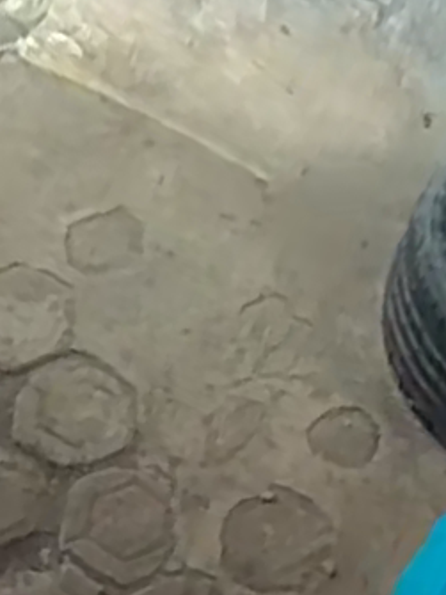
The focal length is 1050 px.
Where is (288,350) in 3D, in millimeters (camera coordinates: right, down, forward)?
(104, 86, 1679)

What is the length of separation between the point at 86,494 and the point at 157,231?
1.729 ft

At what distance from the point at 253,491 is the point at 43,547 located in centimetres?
32.4

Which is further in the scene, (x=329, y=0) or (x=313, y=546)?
(x=329, y=0)

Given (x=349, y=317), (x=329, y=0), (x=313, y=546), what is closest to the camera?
(x=313, y=546)

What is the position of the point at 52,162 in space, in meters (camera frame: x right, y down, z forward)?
(-0.303, -0.236, 1.900)

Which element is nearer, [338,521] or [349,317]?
[338,521]

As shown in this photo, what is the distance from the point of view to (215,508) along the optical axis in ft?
5.07

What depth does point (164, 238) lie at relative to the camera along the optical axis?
1.81 metres

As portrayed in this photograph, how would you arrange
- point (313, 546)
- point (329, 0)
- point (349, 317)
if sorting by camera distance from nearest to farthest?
point (313, 546) < point (349, 317) < point (329, 0)

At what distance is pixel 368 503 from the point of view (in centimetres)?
156.9

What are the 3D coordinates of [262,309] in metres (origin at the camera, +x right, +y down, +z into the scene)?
(0.067, 0.023, 1.837)

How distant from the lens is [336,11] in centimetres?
215.5

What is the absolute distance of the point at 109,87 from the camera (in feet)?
6.83

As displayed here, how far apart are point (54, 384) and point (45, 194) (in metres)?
0.41

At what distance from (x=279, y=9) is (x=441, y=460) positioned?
3.350ft

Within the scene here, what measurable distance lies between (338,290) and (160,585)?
63.0cm

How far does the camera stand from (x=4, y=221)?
1.90m

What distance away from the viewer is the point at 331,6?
2.18m

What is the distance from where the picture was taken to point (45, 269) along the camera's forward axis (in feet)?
5.80

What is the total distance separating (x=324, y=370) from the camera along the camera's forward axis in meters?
1.69

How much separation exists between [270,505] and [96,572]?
10.76 inches
